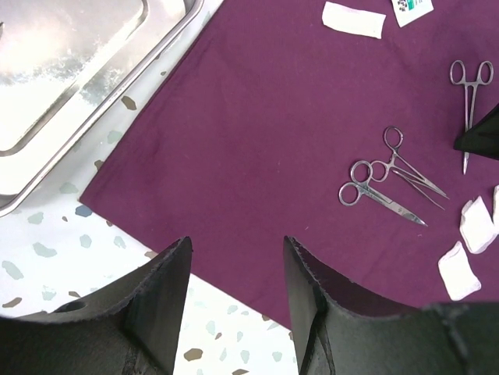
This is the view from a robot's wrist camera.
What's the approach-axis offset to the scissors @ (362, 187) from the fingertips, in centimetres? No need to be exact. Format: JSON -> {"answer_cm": 15}
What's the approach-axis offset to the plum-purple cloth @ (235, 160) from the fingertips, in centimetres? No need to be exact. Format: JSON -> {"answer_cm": 13}
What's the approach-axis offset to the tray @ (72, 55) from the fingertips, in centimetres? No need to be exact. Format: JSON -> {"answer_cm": 16}
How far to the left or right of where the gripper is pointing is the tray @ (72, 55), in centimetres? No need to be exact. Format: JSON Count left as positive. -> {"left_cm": 13}
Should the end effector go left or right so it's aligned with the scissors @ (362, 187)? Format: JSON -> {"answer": "right"}
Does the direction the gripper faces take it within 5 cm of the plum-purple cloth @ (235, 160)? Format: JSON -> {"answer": false}
